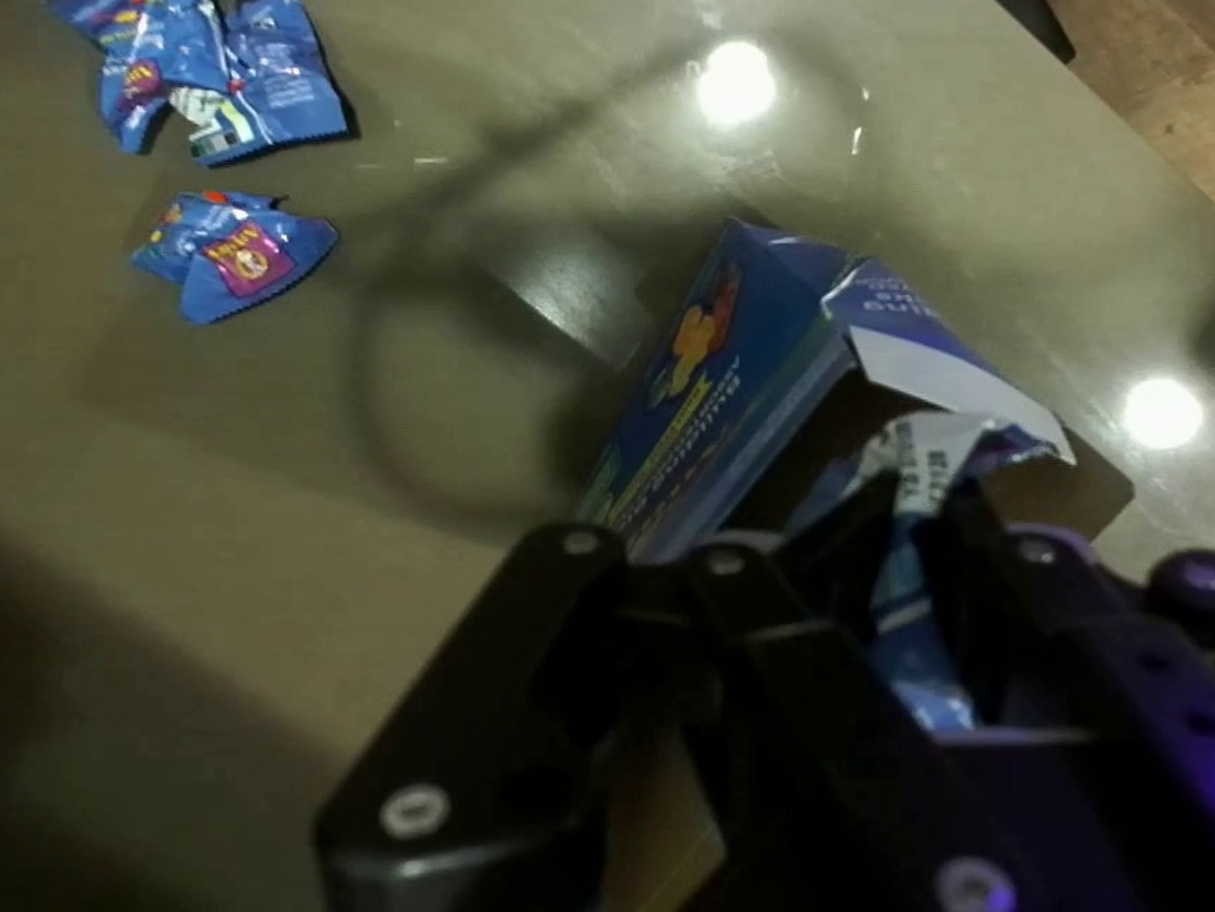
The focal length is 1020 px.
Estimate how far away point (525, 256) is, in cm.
42.8
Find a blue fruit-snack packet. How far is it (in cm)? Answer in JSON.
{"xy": [186, 229], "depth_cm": 39.0}
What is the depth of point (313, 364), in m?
0.435
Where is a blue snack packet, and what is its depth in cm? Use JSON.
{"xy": [277, 111], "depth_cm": 38.2}
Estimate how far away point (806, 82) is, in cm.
41.6
